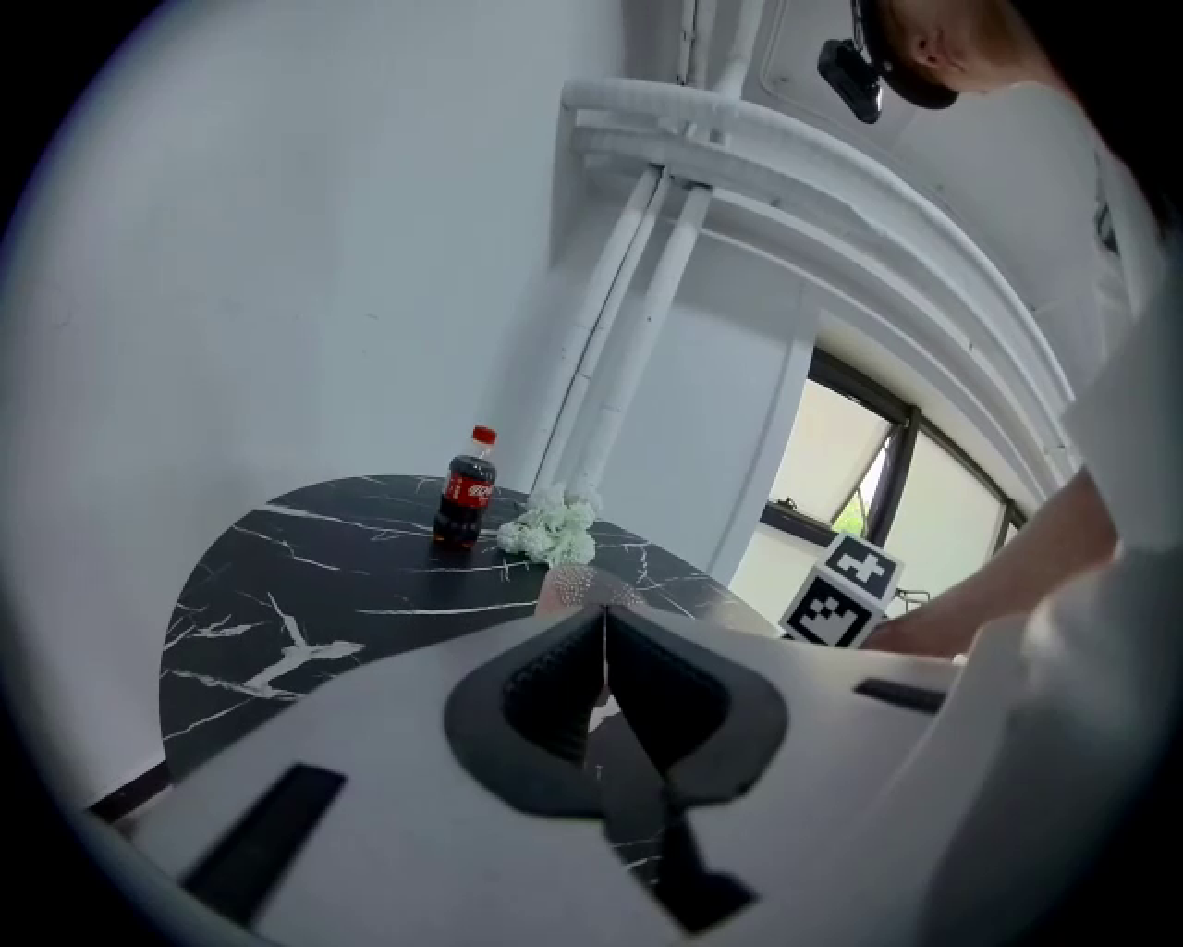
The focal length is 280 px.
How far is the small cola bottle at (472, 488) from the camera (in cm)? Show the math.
Real size ~ 5.7 cm
Endpoints: (446, 481), (491, 494)
Size in the image = sqrt((491 - 446)**2 + (494 - 481)**2) = 47 px
Depth = focal length * real size / size in the image = 280 * 5.7 / 47 = 34.0 cm
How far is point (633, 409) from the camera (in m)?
0.99
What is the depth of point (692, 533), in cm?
101.9
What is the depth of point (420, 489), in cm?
47.7
